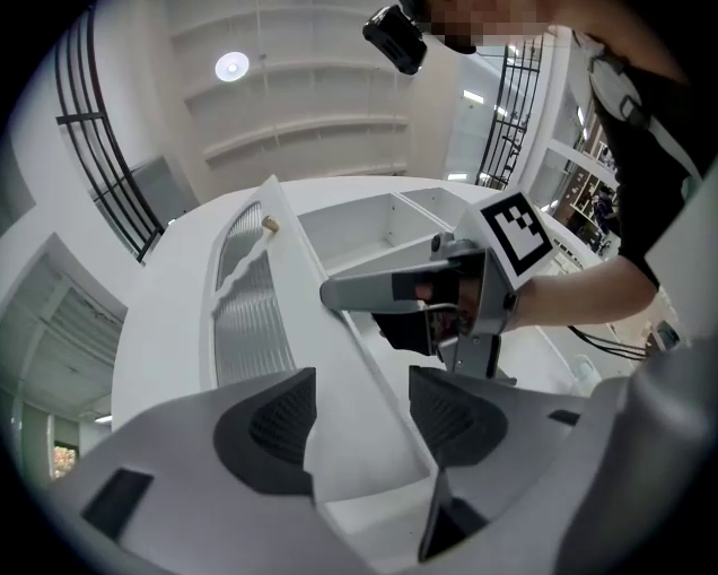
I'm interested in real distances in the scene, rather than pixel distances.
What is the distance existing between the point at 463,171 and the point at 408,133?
7.038ft

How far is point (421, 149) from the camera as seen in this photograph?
378.7 centimetres

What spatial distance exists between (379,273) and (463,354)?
93 millimetres

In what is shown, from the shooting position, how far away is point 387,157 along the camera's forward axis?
3953 millimetres

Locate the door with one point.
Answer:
(245, 315)

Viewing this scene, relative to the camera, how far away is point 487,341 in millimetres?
115

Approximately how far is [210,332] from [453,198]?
3.197ft

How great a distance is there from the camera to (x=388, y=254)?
1.362 feet

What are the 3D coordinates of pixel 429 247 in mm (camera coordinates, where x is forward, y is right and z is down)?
(484, 212, -119)

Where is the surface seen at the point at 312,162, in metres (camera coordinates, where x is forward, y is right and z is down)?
(3.343, -1.081, -2.889)

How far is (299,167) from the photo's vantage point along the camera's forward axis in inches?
130.62

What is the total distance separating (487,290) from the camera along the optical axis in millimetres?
97

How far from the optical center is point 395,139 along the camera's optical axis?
361.1 cm

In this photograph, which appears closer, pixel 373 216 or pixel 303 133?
pixel 373 216

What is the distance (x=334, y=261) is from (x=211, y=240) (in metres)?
0.90

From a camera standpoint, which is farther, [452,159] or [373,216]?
[452,159]

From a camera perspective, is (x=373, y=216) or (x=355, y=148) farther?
(x=355, y=148)

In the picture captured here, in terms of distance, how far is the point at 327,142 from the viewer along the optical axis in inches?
124.34
